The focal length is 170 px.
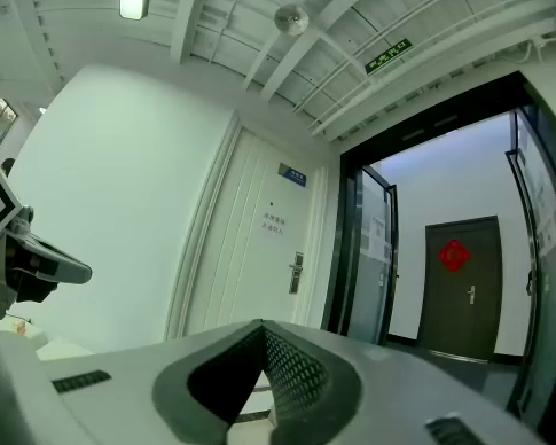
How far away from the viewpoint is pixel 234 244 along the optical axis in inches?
46.06

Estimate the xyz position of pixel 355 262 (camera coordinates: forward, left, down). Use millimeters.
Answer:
(1486, -710, 347)

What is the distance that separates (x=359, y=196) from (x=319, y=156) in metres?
0.580

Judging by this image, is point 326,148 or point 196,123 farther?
point 326,148

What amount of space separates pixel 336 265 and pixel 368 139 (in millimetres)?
1364

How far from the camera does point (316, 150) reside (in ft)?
5.814

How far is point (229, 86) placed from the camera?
1377 mm

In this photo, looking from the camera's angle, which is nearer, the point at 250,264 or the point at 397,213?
the point at 250,264

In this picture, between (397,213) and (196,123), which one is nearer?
(196,123)

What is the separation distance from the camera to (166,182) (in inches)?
38.10

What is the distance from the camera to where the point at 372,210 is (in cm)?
178.1

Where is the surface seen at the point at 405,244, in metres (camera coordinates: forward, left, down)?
(3.246, -2.698, 0.416)

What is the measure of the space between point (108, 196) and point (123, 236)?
0.270 metres

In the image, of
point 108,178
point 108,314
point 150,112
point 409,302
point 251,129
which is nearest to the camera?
point 108,314

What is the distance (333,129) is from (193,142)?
1.492 metres

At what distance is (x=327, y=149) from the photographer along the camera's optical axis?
1877mm

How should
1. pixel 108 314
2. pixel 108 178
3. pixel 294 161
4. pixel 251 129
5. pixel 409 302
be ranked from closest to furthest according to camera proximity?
pixel 108 314, pixel 108 178, pixel 251 129, pixel 294 161, pixel 409 302

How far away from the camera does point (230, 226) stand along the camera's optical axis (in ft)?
3.881

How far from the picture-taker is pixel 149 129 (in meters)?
0.957

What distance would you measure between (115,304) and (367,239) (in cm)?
207.3

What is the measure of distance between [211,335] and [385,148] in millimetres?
2144

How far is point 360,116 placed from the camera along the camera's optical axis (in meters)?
1.548

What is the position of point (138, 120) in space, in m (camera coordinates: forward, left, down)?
(0.919, 0.956, -0.745)
